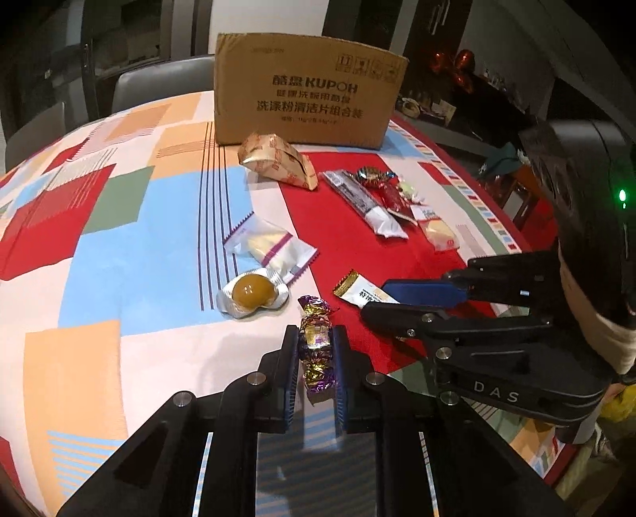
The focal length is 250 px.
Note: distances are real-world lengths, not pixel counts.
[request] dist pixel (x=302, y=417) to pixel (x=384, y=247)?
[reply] Estimated: 15.0 centimeters.
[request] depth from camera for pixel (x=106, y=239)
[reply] Its depth is about 16.1 centimeters.
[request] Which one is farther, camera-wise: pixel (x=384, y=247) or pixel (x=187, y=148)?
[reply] The more distant is pixel (x=187, y=148).
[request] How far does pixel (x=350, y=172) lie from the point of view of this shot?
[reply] The depth is 26.6 centimeters.
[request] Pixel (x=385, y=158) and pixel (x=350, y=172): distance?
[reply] Estimated: 9.3 centimeters.
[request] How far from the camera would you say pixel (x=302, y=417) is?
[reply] Roughly 11.9 centimeters.
